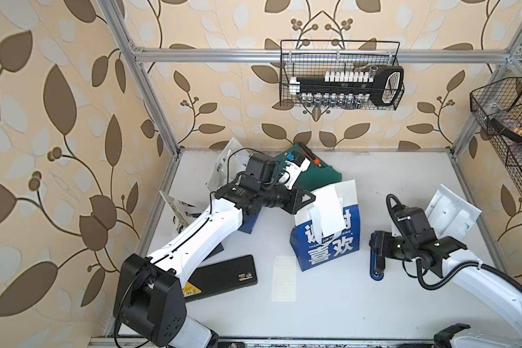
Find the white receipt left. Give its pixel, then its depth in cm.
(282, 286), 88.1 cm
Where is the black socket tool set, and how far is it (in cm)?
(379, 86), 85.3 cm
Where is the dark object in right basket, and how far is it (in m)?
(508, 134), 0.759 m
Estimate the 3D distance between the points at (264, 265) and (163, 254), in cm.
49.2
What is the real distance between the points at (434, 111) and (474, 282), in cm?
76.5
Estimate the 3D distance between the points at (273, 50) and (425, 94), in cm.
56.2
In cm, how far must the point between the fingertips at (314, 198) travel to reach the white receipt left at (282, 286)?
29.7
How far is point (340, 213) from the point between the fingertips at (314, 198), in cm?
8.7
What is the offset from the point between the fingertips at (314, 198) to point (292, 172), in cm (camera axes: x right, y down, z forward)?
-5.8, -6.7, -7.2
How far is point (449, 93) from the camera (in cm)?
106.0
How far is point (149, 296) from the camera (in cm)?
46.4
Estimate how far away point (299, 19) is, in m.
0.866
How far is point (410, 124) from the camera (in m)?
1.163
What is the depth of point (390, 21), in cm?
86.8
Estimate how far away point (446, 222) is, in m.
0.822
